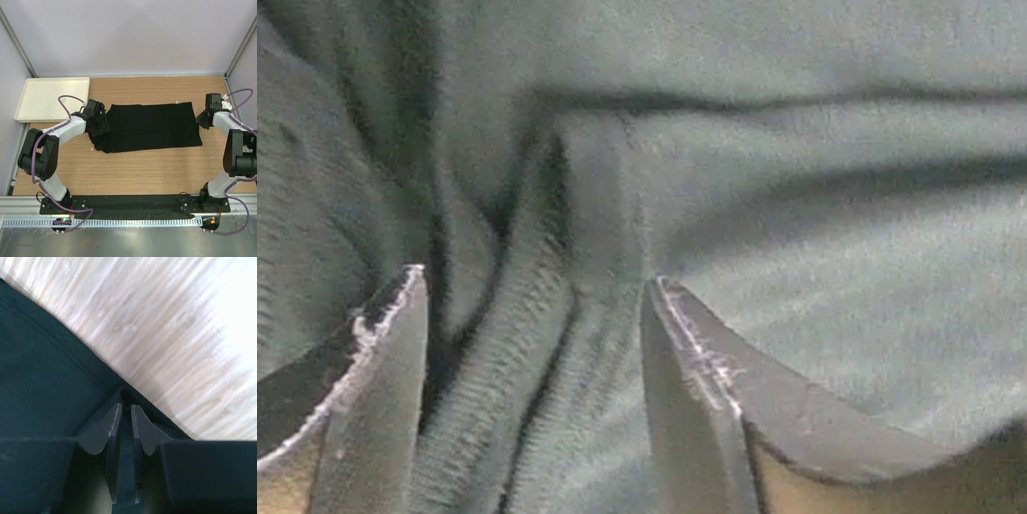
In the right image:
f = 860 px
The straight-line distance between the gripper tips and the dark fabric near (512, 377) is 4 cm.
